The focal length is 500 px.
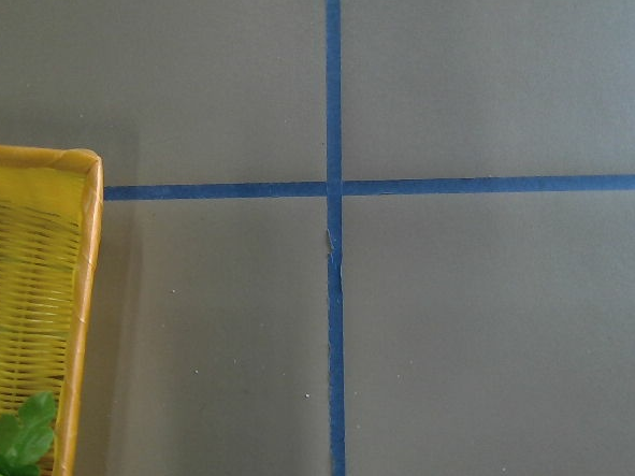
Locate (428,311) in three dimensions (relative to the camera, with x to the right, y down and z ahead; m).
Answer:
(0.074, 0.049, 0.335)

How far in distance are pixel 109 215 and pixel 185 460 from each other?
17.8cm

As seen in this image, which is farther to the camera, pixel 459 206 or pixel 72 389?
pixel 459 206

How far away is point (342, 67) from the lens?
344mm

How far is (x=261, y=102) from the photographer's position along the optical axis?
347 mm

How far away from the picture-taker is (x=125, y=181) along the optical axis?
35.0 cm

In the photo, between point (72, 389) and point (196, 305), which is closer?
point (72, 389)

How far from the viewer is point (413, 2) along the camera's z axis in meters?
0.342

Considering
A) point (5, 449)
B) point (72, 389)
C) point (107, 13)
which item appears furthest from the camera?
point (107, 13)

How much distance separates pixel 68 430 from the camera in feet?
0.921

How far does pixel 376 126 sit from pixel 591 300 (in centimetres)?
18.3

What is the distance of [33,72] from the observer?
0.357 meters

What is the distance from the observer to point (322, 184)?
0.343m

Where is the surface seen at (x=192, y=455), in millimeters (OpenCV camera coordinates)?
(-85, 149, 340)

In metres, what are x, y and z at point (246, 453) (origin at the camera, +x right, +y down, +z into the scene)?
(-0.048, 0.147, 0.338)

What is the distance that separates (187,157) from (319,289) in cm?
13.1

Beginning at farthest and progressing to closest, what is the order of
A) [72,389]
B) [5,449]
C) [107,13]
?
1. [107,13]
2. [5,449]
3. [72,389]

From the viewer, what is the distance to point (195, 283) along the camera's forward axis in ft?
1.128

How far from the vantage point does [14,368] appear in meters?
0.341

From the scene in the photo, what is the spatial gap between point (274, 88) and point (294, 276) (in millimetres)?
132

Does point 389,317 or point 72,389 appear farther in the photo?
point 389,317

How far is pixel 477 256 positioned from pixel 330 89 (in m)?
0.152

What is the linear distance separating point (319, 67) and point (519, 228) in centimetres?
17.5
